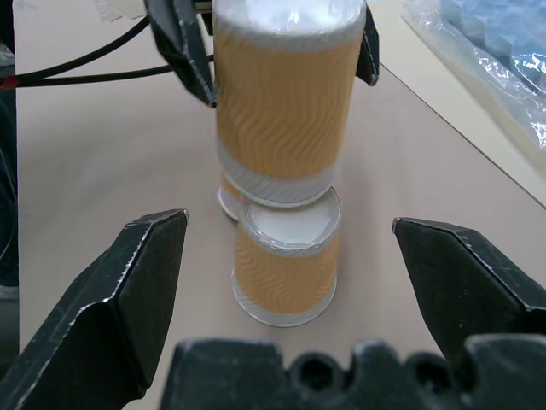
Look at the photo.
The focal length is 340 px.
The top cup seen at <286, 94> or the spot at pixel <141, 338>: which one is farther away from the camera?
The top cup seen at <286, 94>
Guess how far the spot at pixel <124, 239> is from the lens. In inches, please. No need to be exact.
Roughly 3 inches
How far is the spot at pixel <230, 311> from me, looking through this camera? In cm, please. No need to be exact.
Roughly 22 centimetres
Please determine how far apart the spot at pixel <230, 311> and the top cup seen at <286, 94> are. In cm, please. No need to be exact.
Roughly 15 centimetres
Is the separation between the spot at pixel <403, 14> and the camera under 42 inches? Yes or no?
Yes
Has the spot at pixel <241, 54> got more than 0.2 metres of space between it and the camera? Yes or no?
No
